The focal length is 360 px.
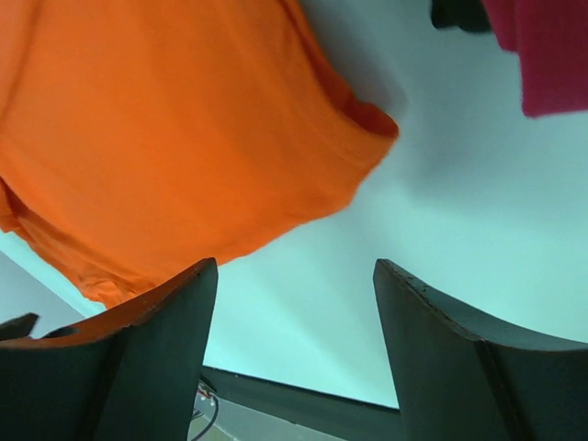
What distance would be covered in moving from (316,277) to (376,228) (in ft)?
0.26

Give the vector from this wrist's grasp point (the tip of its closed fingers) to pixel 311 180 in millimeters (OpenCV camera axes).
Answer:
(11, -36, 24)

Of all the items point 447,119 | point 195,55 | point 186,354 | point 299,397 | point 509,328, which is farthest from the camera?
point 299,397

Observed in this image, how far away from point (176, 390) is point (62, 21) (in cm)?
19.6

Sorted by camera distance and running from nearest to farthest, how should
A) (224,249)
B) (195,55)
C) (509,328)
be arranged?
(509,328), (195,55), (224,249)

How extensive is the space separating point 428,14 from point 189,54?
0.341ft

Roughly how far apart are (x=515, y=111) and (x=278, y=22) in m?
0.09

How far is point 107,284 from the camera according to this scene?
1.549ft

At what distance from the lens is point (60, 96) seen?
239mm

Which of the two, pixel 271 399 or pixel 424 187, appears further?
pixel 271 399

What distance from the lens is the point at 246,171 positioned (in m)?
0.20

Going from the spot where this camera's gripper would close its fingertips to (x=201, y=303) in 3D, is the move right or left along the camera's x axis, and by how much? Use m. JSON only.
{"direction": "left", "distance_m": 0.030}

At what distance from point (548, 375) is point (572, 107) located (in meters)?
0.06

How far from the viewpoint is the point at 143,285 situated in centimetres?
42.9

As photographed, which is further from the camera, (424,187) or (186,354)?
(424,187)

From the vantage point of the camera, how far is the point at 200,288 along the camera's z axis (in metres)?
0.12

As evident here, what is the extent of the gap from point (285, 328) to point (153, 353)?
10.89 inches

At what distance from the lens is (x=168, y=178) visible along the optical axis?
25.0 centimetres

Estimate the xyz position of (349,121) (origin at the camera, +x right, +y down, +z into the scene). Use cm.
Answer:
(2.1, -3.5, 12.9)

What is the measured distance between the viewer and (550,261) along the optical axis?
6.57 inches

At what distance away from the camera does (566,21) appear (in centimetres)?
6.2

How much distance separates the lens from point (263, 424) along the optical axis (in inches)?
26.07

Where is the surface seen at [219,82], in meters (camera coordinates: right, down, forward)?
(-0.034, -0.064, 0.169)

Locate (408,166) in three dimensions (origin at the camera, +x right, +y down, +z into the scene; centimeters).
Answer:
(5.4, -2.4, 16.6)

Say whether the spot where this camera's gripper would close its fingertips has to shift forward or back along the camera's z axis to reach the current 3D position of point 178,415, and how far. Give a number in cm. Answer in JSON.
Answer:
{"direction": "back", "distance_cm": 4.6}

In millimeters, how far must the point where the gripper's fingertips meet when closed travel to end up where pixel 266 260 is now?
133

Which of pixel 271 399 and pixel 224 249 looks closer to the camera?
pixel 224 249
